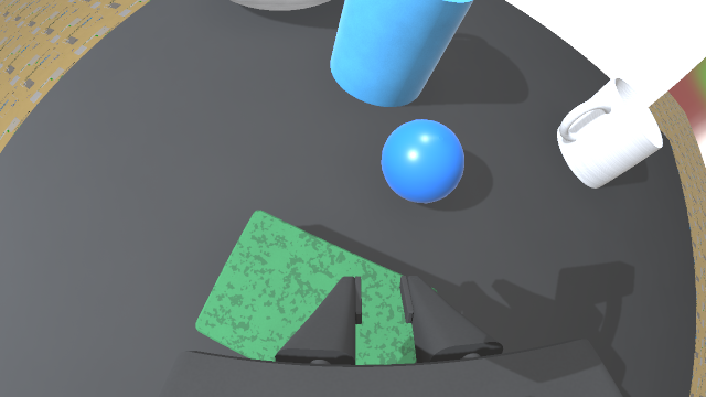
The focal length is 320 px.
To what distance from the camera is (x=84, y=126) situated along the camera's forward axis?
19.1 cm

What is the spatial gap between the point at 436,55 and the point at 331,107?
9.3cm

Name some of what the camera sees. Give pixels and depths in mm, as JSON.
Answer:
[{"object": "ball", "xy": [423, 161], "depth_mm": 181}, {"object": "mug", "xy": [392, 46], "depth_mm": 201}, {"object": "sponge", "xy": [292, 287], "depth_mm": 152}]

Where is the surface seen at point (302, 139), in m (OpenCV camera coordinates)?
(-0.037, -0.044, 0.229)

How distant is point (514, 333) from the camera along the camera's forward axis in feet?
0.662

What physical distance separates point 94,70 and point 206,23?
0.407 feet

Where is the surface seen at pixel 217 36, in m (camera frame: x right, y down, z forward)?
(-0.130, -0.155, 0.256)

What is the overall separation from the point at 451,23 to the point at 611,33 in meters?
0.664

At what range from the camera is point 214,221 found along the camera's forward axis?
19.0 centimetres

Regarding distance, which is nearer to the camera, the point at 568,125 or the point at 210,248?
the point at 210,248

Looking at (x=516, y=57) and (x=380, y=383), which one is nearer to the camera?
(x=380, y=383)

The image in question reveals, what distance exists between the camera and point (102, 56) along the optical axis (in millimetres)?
221

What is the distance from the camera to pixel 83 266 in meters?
0.154

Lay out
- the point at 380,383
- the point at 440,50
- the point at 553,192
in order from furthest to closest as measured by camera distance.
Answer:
the point at 553,192 > the point at 440,50 > the point at 380,383

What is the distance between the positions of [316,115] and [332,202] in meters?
0.075

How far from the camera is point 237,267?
0.489ft

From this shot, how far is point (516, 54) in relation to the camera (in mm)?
361

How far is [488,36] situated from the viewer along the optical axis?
0.360 meters
